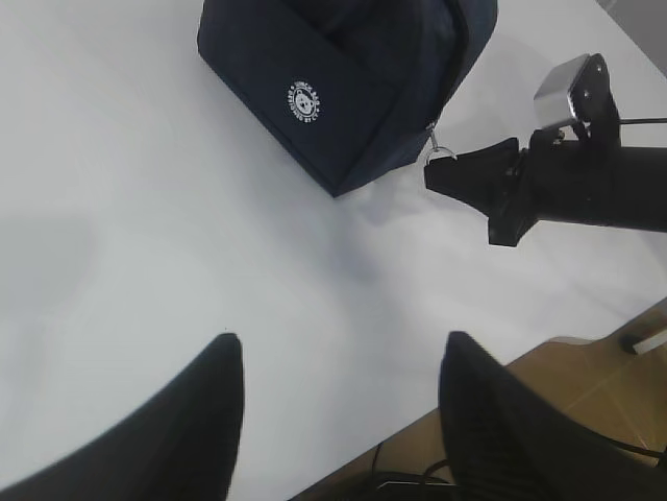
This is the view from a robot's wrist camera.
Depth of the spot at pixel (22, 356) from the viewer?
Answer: The depth is 0.347 metres.
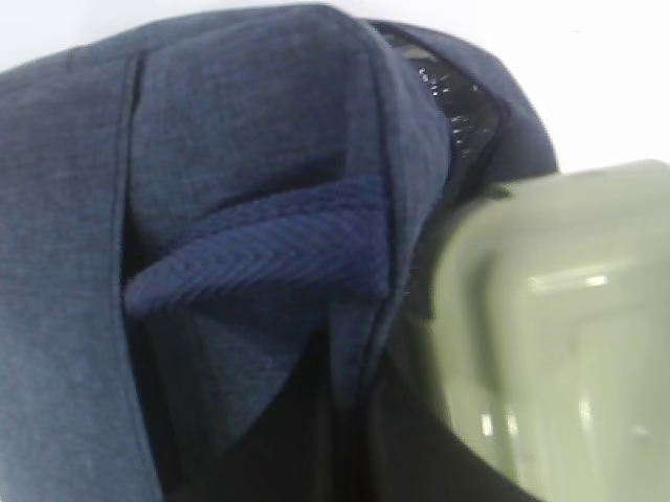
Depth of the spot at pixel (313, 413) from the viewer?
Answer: The depth is 0.082 metres.
